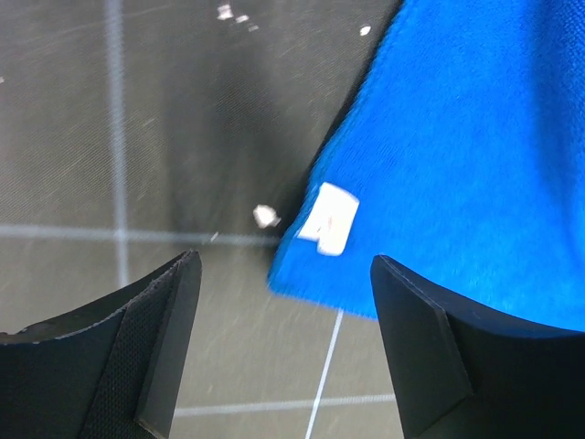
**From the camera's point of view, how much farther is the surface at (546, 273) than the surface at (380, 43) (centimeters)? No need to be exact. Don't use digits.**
six centimetres

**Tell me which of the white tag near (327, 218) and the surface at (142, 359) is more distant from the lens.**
the white tag near (327, 218)

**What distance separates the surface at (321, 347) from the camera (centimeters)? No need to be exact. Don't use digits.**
nineteen centimetres

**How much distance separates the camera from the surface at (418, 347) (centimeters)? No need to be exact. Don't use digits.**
ten centimetres

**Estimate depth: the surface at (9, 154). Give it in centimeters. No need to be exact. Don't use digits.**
twelve centimetres

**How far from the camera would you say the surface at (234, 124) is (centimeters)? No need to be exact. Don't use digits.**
thirteen centimetres

